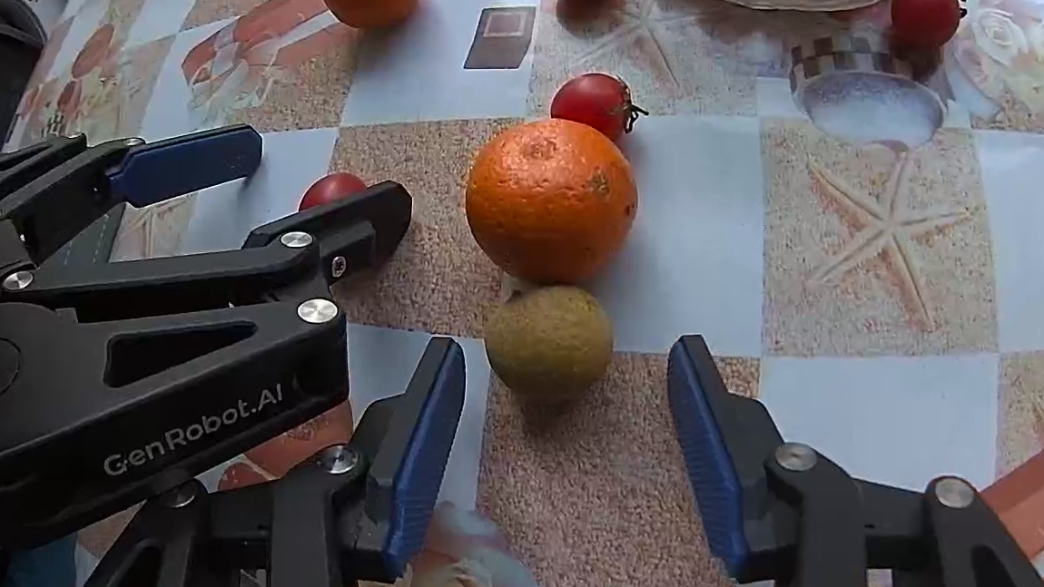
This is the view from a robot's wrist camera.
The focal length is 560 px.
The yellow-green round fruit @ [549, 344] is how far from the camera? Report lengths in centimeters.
approximately 11.2 cm

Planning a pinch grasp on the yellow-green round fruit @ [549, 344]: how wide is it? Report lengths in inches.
approximately 1.1 in

